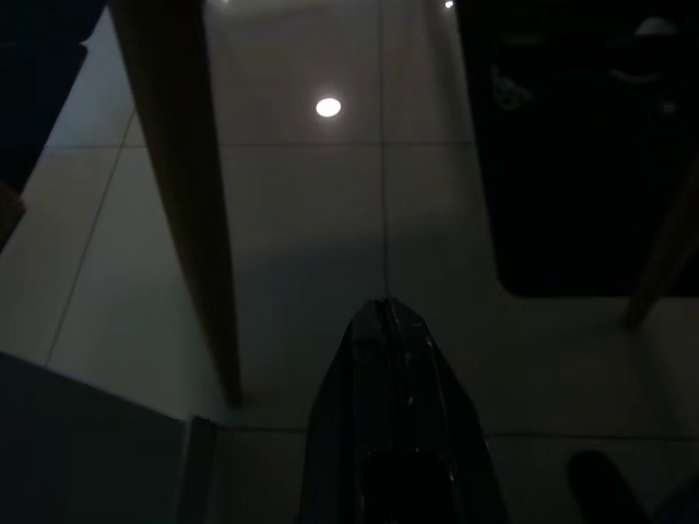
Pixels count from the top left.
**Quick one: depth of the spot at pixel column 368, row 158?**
From the viewpoint of this photo, the spot at pixel column 368, row 158 is 36.3 inches away.

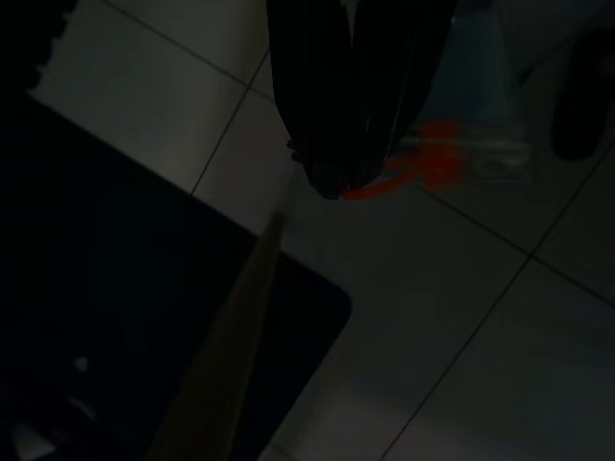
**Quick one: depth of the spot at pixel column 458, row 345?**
From the viewpoint of this photo, the spot at pixel column 458, row 345 is 27.9 inches away.

